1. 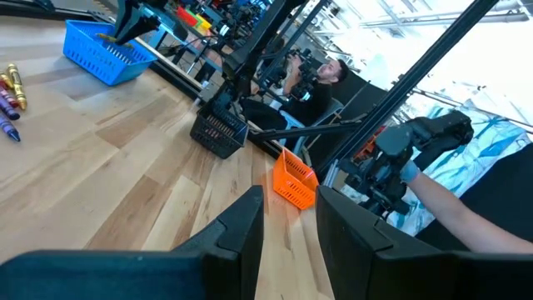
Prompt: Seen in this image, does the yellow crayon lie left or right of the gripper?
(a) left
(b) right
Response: a

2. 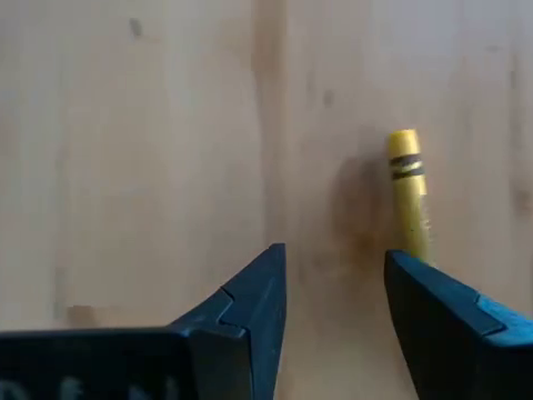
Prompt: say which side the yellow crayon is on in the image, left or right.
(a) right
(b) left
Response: a

